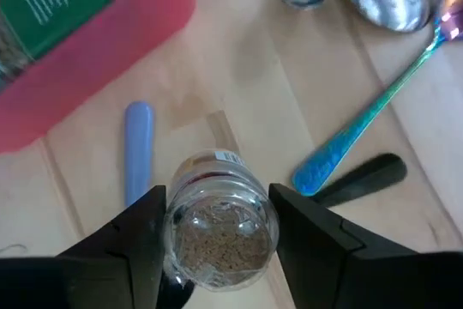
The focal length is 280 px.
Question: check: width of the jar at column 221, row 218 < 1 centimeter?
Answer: No.

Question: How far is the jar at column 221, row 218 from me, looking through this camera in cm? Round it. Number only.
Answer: 8

